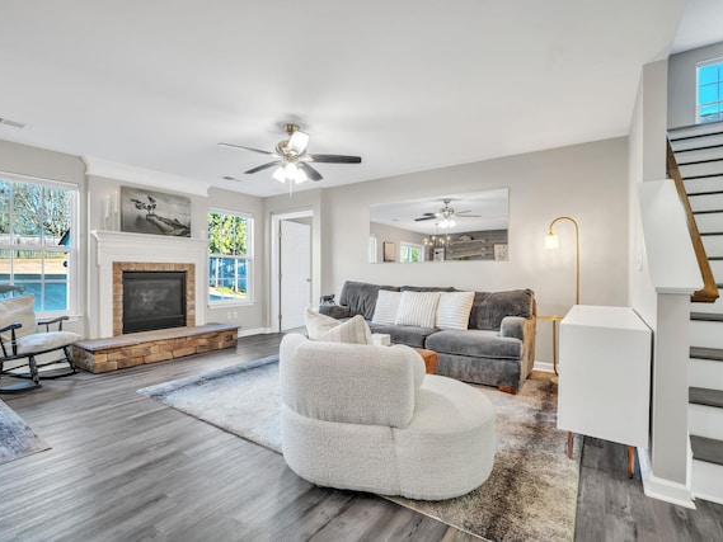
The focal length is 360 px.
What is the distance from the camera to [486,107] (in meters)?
3.06

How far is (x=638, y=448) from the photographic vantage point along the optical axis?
2194mm

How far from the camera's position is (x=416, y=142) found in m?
3.90

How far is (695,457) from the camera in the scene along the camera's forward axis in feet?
5.75

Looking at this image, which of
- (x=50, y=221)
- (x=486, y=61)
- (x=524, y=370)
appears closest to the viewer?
(x=486, y=61)

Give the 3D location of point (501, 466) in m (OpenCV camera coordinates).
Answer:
(0.80, 1.13, 2.05)

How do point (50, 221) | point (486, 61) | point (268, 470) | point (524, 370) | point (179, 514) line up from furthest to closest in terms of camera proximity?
point (50, 221), point (524, 370), point (486, 61), point (268, 470), point (179, 514)

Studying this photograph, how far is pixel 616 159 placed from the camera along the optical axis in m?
3.74

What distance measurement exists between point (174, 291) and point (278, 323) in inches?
77.0

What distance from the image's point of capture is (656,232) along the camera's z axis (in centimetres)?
191

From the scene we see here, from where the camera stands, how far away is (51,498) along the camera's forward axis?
5.77 feet

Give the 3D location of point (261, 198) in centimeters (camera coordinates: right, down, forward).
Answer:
(-188, -136, 665)

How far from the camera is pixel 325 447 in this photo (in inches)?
68.8

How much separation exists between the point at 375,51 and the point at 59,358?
4834 mm

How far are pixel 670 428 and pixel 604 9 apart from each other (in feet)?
7.26

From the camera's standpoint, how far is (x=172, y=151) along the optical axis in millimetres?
4184

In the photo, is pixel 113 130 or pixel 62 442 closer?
pixel 62 442

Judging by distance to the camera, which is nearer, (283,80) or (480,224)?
(283,80)

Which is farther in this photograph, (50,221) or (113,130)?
(50,221)

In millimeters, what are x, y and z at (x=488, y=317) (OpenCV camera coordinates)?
(1443, 533, 4046)

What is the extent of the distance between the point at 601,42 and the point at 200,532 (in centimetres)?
341

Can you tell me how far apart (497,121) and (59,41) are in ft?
11.0

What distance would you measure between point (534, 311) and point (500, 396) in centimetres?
117
